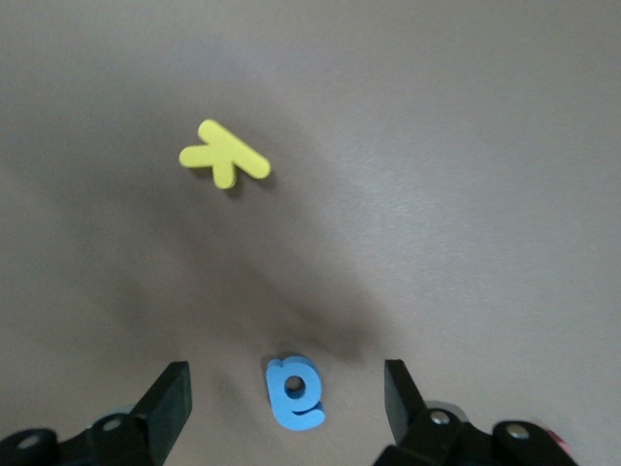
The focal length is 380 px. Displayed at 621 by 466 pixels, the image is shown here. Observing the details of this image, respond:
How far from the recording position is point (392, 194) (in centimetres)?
16.6

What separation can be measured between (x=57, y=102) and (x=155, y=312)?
0.324 feet

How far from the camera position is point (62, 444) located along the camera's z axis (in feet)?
0.347

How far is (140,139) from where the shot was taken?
0.160 meters

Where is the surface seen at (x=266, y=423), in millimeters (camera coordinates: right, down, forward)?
(-22, 90, 177)

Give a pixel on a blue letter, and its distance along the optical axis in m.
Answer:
(294, 391), 0.174 m

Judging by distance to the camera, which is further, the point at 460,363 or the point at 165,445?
the point at 460,363

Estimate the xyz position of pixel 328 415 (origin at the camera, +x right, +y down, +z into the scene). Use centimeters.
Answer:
(0.8, 8.6, 17.7)

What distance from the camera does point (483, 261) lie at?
17.1 cm

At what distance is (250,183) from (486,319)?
12.5 cm

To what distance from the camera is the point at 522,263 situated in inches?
6.75

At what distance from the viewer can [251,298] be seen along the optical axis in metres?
0.170

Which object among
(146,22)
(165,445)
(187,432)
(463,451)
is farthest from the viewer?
(187,432)

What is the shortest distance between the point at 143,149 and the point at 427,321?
0.148m

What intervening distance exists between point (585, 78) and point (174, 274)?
20.0 centimetres

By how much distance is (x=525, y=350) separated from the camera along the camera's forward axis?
17.6 centimetres

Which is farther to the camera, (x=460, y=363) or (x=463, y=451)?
(x=460, y=363)

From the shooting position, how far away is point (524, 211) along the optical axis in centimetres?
16.9
